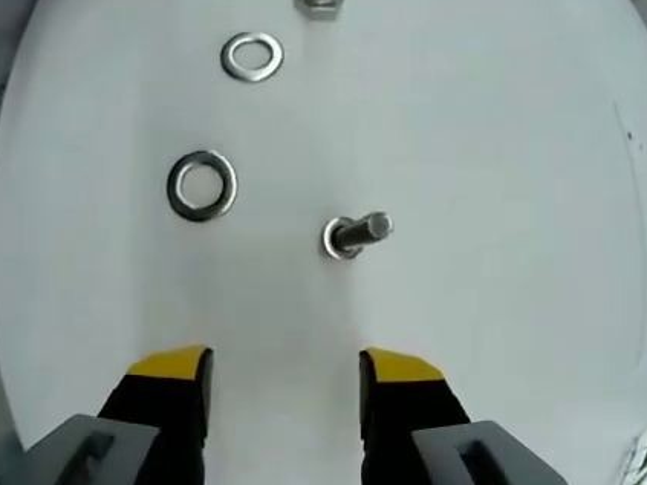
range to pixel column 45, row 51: 0.13 metres
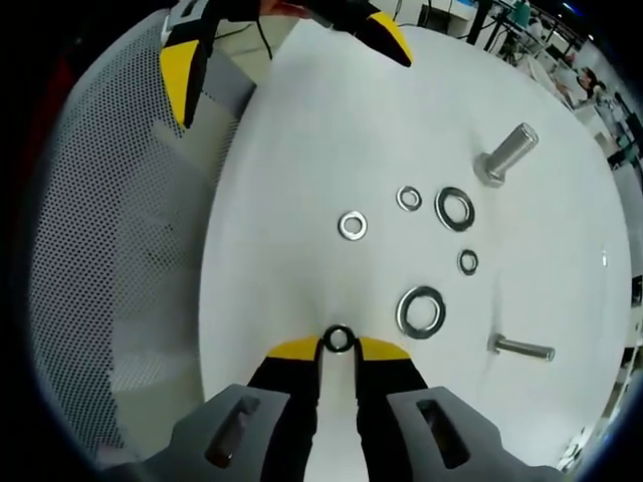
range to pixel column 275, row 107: 0.17 metres
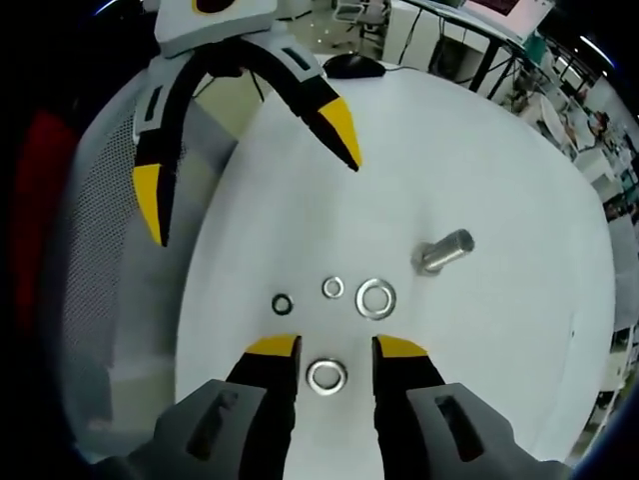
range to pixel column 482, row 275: 0.18 metres
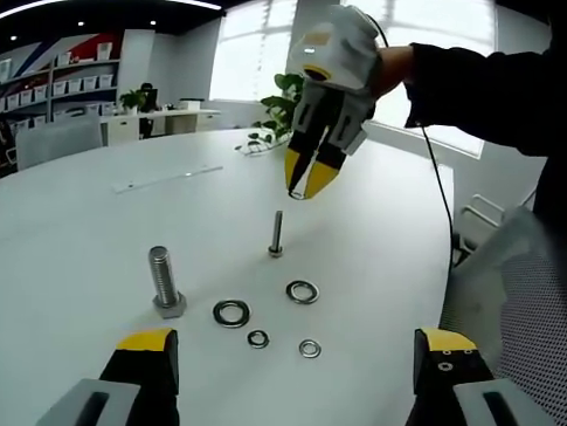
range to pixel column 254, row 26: 3.12 metres
